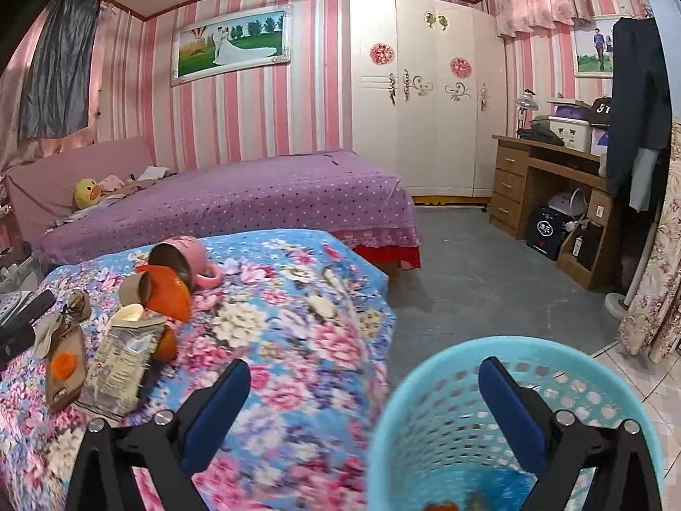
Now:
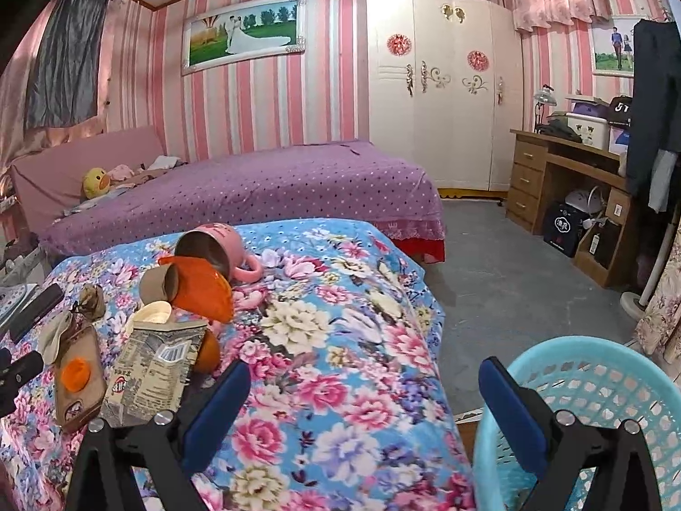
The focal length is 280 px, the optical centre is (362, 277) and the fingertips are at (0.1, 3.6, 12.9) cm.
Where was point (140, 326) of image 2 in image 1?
[116, 324]
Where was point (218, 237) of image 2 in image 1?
[181, 248]
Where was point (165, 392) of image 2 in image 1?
[131, 375]
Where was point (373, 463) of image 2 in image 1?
[279, 438]
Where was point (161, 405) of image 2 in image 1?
[126, 386]
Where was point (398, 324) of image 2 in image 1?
[328, 323]
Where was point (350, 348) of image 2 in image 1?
[278, 342]
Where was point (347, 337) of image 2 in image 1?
[278, 333]
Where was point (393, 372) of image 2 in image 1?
[311, 364]
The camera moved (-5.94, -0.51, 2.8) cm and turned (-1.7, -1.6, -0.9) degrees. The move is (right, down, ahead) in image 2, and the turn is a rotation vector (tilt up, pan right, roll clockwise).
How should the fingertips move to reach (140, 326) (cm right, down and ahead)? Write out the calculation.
Same point in image 1: (116, 324)
Lens distortion: too large to triangulate
Depth ≈ 20.1 cm
Right of the camera ≈ -21.3 cm
Down from the camera ≈ 4.6 cm
From the fingertips = (right, down, depth) - fingertips = (-21.3, 4.6, 20.1) - (0.1, 3.6, 12.9) = (-21.4, 1.0, 7.2) cm
Between the fingers? no
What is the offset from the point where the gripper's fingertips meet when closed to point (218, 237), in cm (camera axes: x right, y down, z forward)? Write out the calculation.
Same point in image 1: (181, 248)
Lens distortion: too large to triangulate
Depth ≈ 26.8 cm
Right of the camera ≈ -15.5 cm
Down from the camera ≈ -4.3 cm
From the fingertips = (right, down, depth) - fingertips = (-15.5, -4.3, 26.8) - (0.1, 3.6, 12.9) = (-15.6, -7.9, 13.9) cm
Between the fingers? no
